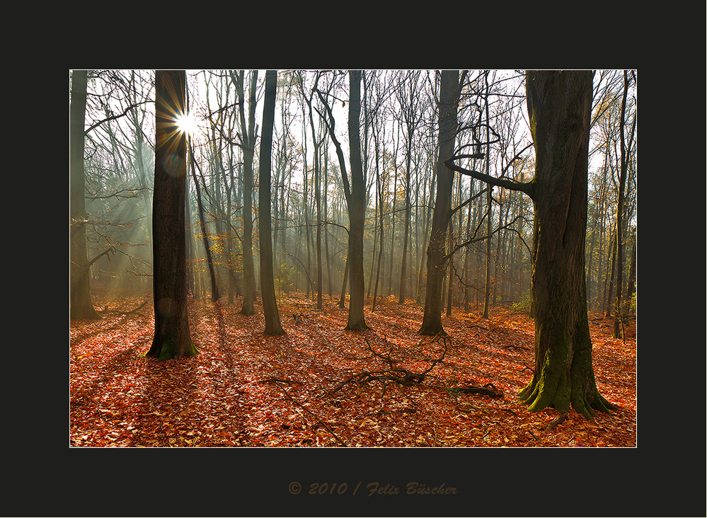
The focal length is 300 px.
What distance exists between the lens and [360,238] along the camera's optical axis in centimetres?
981

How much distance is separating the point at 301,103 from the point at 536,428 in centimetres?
1474

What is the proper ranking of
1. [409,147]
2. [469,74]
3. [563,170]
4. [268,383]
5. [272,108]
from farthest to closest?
1. [409,147]
2. [272,108]
3. [469,74]
4. [268,383]
5. [563,170]

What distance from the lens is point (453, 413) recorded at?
13.2 feet

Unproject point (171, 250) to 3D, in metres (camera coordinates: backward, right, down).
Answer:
(-5.89, -3.54, -0.17)

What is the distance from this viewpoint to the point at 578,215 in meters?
3.74

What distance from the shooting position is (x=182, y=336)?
237 inches

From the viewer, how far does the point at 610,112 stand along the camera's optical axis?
1174 cm

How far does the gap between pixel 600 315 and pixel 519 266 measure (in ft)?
26.3

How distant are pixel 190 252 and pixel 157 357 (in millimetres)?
15224

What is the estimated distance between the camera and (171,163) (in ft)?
19.3

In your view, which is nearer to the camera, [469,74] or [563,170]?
[563,170]

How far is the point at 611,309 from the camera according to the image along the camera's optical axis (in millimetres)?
15711

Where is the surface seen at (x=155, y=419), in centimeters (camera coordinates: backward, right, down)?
(-362, -237, 193)

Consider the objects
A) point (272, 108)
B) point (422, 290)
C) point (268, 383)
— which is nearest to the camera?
point (268, 383)

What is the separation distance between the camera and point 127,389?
4.39 m

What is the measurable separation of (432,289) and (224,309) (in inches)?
375

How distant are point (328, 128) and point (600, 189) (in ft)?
42.2

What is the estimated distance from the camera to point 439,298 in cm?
932

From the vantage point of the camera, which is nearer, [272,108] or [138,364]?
[138,364]

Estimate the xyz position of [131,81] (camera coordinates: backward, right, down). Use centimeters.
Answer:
(-738, -543, -433)

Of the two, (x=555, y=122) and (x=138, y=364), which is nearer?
(x=555, y=122)

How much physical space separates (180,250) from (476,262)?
2086 centimetres
